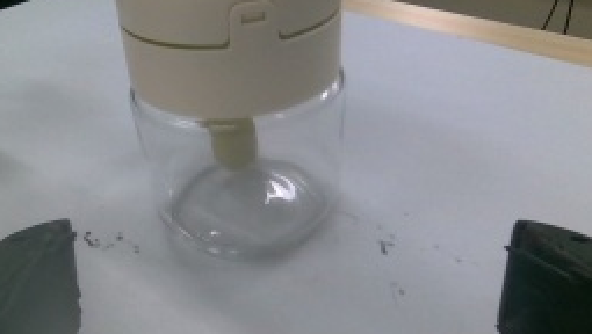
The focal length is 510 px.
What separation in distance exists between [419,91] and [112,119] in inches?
7.54

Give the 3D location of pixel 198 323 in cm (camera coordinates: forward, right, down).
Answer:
(18.4, -3.7, 5.9)

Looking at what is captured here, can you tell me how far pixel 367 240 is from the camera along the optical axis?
0.727ft

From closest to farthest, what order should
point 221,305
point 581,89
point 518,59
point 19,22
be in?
point 221,305 < point 581,89 < point 518,59 < point 19,22

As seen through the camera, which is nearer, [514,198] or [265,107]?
[265,107]

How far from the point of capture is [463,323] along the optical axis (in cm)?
18.6

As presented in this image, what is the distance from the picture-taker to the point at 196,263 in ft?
0.69

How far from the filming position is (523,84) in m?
0.33

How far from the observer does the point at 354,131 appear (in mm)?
293

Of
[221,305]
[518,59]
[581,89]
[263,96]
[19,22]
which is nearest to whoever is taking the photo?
[263,96]

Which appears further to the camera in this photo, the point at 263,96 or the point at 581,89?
the point at 581,89

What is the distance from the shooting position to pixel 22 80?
1.177 feet

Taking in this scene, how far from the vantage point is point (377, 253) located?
215 mm

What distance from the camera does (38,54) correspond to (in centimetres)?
39.4

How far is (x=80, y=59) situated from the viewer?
0.39m

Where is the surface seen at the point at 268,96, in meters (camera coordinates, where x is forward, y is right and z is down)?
(0.169, -0.010, -0.023)

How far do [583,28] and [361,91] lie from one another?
4.186 ft

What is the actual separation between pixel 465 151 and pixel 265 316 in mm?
146

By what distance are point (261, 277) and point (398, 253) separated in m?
0.06

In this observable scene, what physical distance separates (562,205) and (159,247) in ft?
0.60

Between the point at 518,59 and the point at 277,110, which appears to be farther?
the point at 518,59

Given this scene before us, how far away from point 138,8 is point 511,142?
0.676 ft

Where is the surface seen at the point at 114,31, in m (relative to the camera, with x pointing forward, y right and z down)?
(0.428, -0.155, -0.116)
